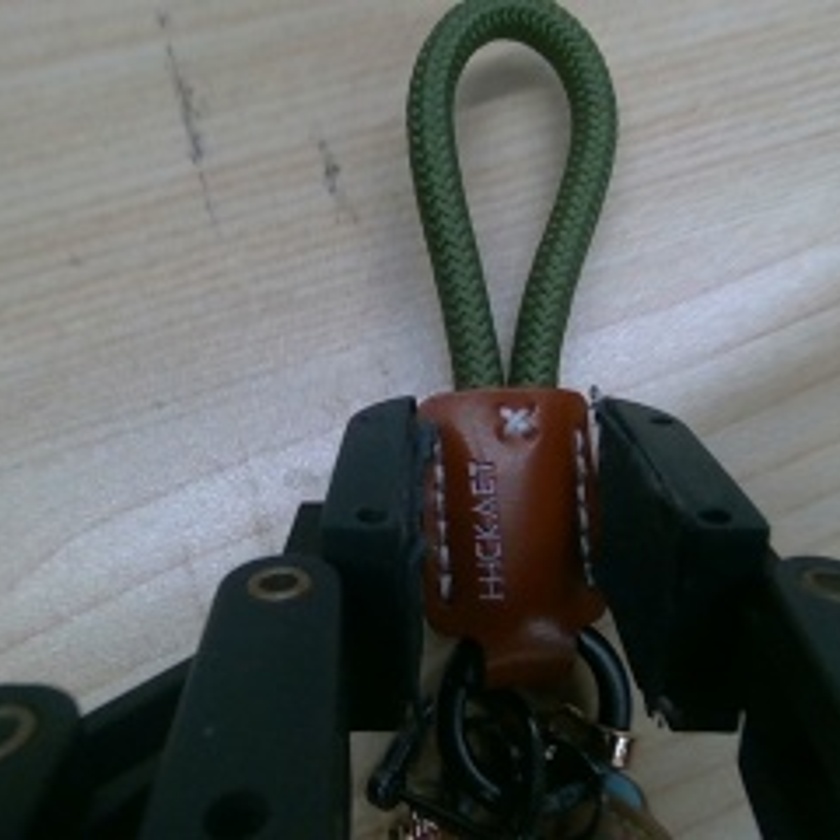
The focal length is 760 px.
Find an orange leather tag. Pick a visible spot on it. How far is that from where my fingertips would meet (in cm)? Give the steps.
Where the fingertips would meet: pixel (495, 470), depth ~ 11.4 cm
Orange leather tag: pixel (509, 481), depth ~ 8.9 cm
Forward = object depth - fingertip depth = 8.9 - 11.4 = -2.5 cm
Right of the fingertips ~ 0.0 cm
Down from the fingertips ~ 0.0 cm
Distance = sqrt(forward**2 + right**2 + down**2) = sqrt((-2.5)**2 + 0.0**2 + 0.0**2) = 2.5 cm
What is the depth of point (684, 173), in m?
0.128
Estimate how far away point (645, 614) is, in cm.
8.0
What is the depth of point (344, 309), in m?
0.124
